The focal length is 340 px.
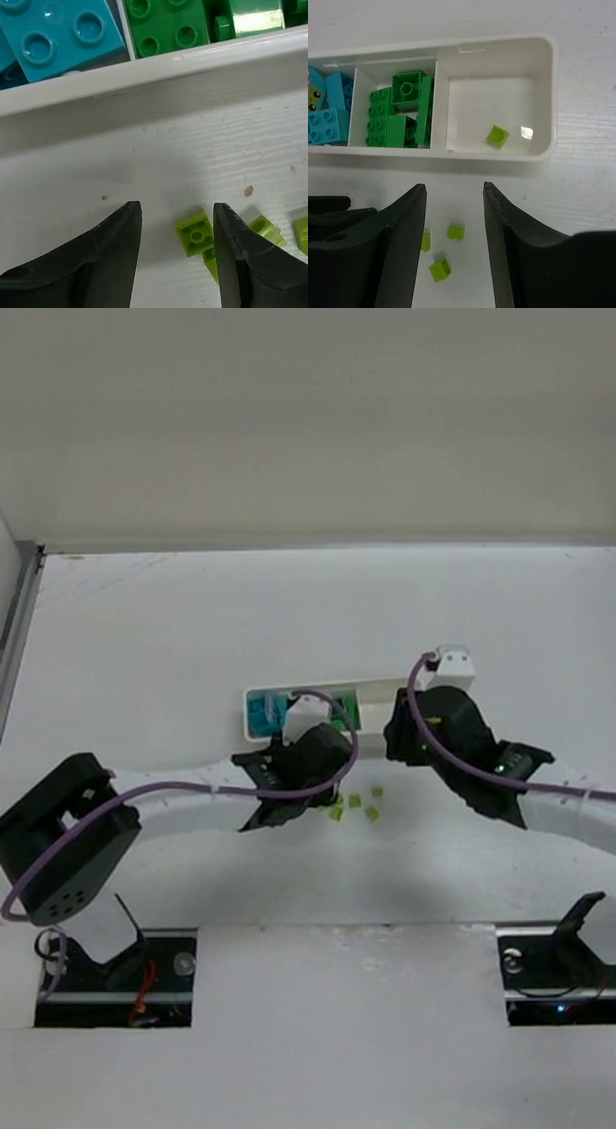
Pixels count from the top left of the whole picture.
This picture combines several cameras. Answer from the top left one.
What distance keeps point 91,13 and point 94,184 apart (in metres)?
0.085

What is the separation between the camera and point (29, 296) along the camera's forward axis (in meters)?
0.051

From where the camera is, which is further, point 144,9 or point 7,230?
point 7,230

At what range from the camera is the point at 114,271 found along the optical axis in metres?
0.100

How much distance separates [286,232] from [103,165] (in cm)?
9.7

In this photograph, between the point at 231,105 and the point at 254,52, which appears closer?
the point at 254,52

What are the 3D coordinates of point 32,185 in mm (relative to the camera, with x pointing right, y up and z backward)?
(-57, -15, -168)

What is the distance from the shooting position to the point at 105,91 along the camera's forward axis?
10.1 centimetres

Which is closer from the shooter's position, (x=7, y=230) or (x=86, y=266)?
(x=86, y=266)

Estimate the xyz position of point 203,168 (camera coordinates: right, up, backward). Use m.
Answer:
(0.024, -0.007, -0.165)

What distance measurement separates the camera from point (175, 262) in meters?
0.170

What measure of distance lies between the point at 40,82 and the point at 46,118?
0.217 feet

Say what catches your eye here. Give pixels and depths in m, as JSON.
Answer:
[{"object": "cyan bricks", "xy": [53, 14], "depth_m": 0.105}]

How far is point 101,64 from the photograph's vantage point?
0.116m

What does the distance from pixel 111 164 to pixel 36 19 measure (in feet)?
0.250

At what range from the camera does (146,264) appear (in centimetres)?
17.0

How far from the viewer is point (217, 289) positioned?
0.559 feet

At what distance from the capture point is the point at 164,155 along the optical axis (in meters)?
0.165
